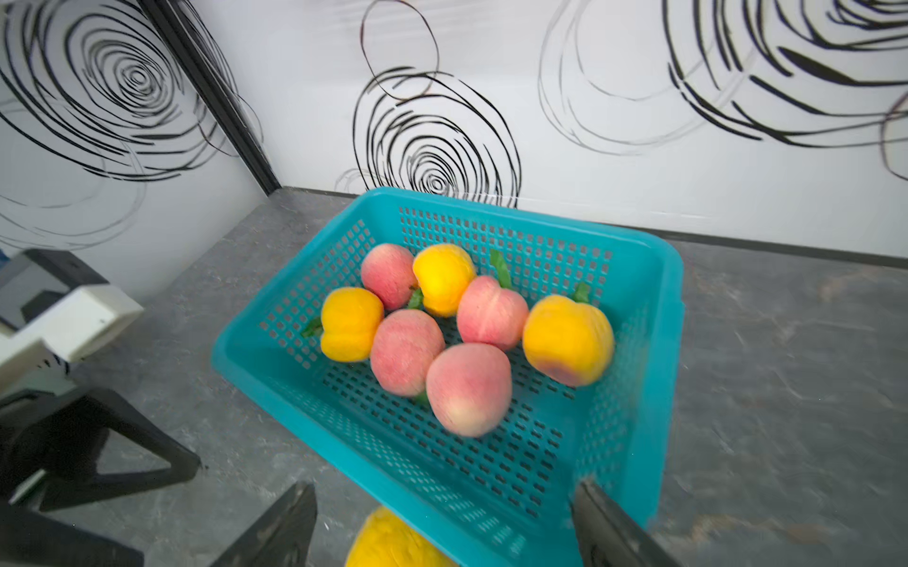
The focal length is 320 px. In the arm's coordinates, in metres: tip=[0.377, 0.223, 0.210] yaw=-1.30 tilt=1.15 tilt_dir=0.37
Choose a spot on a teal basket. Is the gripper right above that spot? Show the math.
Teal basket: at (484, 493)
Spot straight below the gripper: (506, 523)
Offset right in the picture: about -0.017 m
Offset up in the picture: about 0.020 m
Picture right, in the arm's axes = (cos(yaw), sin(yaw)) = (cos(-1.30), sin(-1.30)) = (0.267, -0.964)
Picture up, in the arm's axes = (-sin(yaw), cos(yaw)) = (0.964, 0.267)
Move = offset right * picture right + offset up * picture up = -0.017 * (0.267, -0.964) + 0.020 * (0.964, 0.267) = (0.015, 0.022) m
Target = tip + move = (0.377, 0.223) + (0.015, 0.022) = (0.392, 0.245) m
Length of the move = sqrt(0.015^2 + 0.022^2) = 0.027 m
Lined up (within 0.02 m)? 0.027 >= 0.02, so no
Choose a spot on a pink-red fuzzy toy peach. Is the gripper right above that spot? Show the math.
Pink-red fuzzy toy peach: at (468, 381)
Spot straight below the gripper: (506, 523)
Offset right in the picture: about -0.017 m
Offset up in the picture: about 0.084 m
Picture right, in the arm's axes = (cos(yaw), sin(yaw)) = (cos(-1.30), sin(-1.30)) = (0.267, -0.964)
Picture up, in the arm's axes = (-sin(yaw), cos(yaw)) = (0.964, 0.267)
Move = offset right * picture right + offset up * picture up = -0.017 * (0.267, -0.964) + 0.084 * (0.964, 0.267) = (0.076, 0.039) m
Target = tip + move = (0.377, 0.223) + (0.076, 0.039) = (0.453, 0.262) m
Length of the move = sqrt(0.076^2 + 0.039^2) = 0.085 m
Lined up (within 0.02 m)? 0.085 >= 0.02, so no
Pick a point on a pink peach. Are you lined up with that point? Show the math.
Pink peach: at (389, 278)
Spot straight below the gripper: (506, 523)
Offset right in the picture: about -0.106 m
Offset up in the picture: about 0.211 m
Picture right, in the arm's axes = (cos(yaw), sin(yaw)) = (cos(-1.30), sin(-1.30)) = (0.267, -0.964)
Picture up, in the arm's axes = (-sin(yaw), cos(yaw)) = (0.964, 0.267)
Move = offset right * picture right + offset up * picture up = -0.106 * (0.267, -0.964) + 0.211 * (0.964, 0.267) = (0.175, 0.159) m
Target = tip + move = (0.377, 0.223) + (0.175, 0.159) = (0.552, 0.382) m
Length of the move = sqrt(0.175^2 + 0.159^2) = 0.236 m
Lined up (within 0.02 m)? 0.236 >= 0.02, so no
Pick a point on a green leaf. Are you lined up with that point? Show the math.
Green leaf: at (496, 256)
Spot straight below the gripper: (506, 523)
Offset right in the picture: about 0.016 m, ignoring height (the point only appears left of the landing spot because of the viewpoint)
Offset up in the picture: about 0.193 m
Picture right, in the arm's axes = (cos(yaw), sin(yaw)) = (cos(-1.30), sin(-1.30)) = (0.267, -0.964)
Picture up, in the arm's axes = (-sin(yaw), cos(yaw)) = (0.964, 0.267)
Move = offset right * picture right + offset up * picture up = 0.016 * (0.267, -0.964) + 0.193 * (0.964, 0.267) = (0.190, 0.036) m
Target = tip + move = (0.377, 0.223) + (0.190, 0.036) = (0.567, 0.259) m
Length of the move = sqrt(0.190^2 + 0.036^2) = 0.193 m
Lined up (within 0.02 m)? 0.193 >= 0.02, so no
